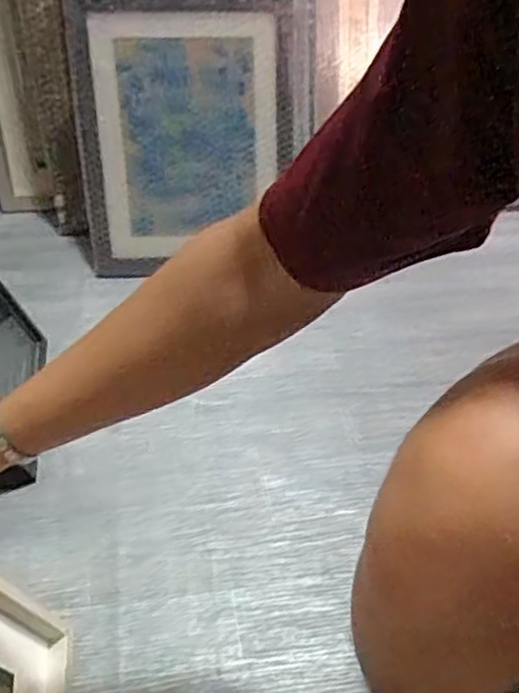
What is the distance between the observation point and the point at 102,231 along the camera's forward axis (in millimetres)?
1179

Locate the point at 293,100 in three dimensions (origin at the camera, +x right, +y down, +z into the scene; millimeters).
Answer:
(54, -387, 1156)

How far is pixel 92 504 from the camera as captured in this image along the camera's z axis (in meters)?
0.86

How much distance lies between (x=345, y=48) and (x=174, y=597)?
1.01 m

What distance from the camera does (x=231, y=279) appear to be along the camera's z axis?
0.43m

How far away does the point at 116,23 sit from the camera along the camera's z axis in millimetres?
1056

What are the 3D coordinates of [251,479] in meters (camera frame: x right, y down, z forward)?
(-0.010, 0.167, 0.886)

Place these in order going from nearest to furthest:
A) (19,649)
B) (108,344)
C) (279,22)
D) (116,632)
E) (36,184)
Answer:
(108,344), (19,649), (116,632), (279,22), (36,184)

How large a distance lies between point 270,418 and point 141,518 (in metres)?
0.22

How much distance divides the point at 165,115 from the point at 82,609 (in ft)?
2.40

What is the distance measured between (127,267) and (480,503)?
3.203 feet

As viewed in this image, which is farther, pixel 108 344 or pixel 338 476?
pixel 338 476

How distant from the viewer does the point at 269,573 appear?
0.79m

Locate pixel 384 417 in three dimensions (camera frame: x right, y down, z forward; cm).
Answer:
(17.3, 9.8, 98.3)

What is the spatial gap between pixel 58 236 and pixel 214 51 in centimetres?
42.2

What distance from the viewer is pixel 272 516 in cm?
84.6

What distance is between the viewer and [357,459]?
0.92 meters

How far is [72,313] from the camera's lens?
3.831 feet

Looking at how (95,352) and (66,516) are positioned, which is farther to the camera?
(66,516)

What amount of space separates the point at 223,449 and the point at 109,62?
0.59 m

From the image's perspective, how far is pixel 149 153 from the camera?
113.4cm

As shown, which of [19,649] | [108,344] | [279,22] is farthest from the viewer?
[279,22]

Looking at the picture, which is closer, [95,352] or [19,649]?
[95,352]
